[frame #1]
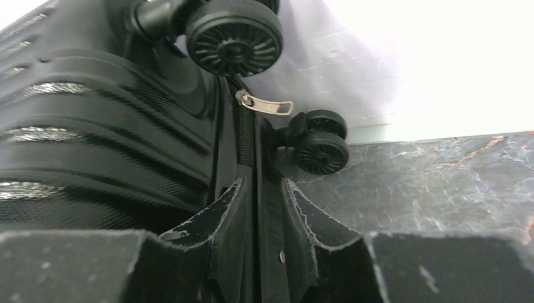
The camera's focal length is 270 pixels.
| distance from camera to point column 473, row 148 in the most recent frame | 9.1 inches |
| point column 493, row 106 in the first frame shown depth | 9.4 inches |
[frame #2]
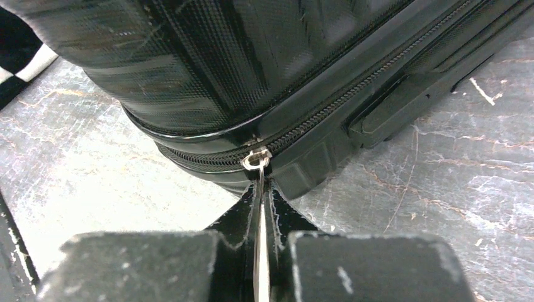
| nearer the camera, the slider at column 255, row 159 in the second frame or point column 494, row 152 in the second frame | the slider at column 255, row 159 in the second frame |
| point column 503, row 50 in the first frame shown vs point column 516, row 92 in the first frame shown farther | point column 516, row 92 in the first frame shown |
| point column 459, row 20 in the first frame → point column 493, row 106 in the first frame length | 4.3 inches |
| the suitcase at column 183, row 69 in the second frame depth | 3.7 inches |
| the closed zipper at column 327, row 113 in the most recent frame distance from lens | 5.4 inches |
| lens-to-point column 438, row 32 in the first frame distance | 7.2 inches |
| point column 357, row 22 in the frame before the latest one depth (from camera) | 7.2 inches |
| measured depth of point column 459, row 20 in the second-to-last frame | 6.8 inches |
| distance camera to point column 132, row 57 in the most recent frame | 3.5 inches |
